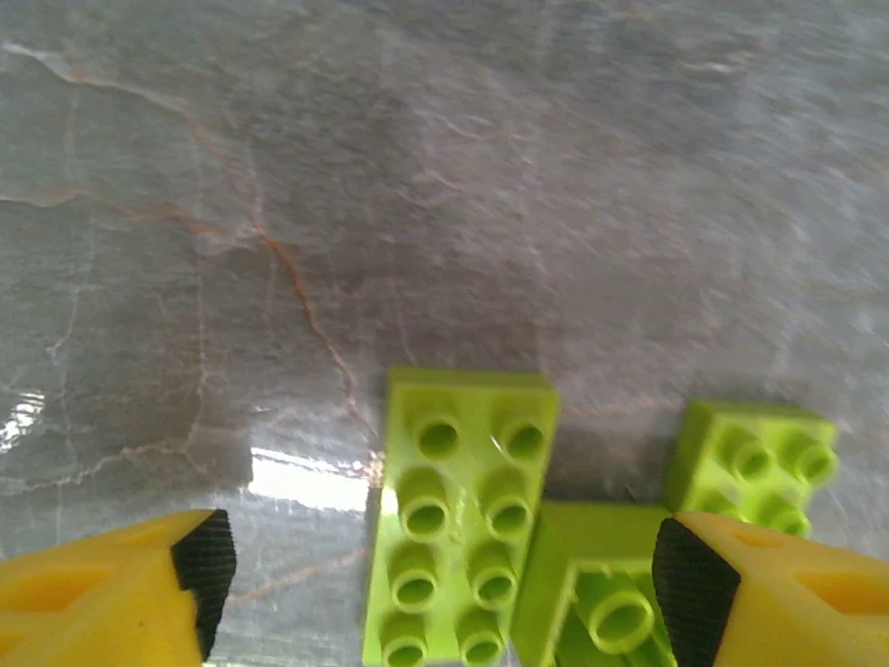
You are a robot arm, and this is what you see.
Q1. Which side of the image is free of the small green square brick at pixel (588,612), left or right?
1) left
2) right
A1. 1

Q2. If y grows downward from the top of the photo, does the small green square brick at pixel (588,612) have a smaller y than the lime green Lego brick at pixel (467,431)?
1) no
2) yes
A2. 1

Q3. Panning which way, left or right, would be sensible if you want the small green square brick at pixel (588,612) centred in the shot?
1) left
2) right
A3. 2

